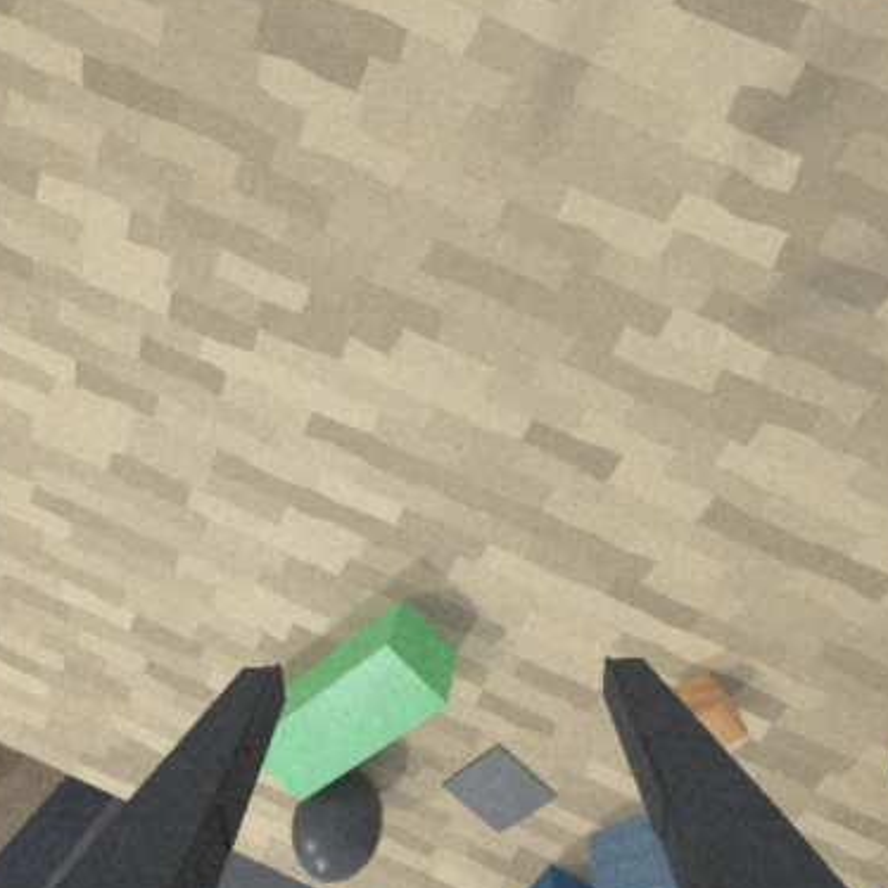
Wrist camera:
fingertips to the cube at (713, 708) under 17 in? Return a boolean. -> True
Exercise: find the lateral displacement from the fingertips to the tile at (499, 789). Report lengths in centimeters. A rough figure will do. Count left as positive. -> -4
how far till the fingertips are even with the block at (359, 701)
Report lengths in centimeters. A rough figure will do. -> 12
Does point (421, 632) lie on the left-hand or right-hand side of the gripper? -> left
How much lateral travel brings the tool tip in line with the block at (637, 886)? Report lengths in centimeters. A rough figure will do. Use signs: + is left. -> -11
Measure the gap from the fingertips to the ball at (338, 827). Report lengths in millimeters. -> 256
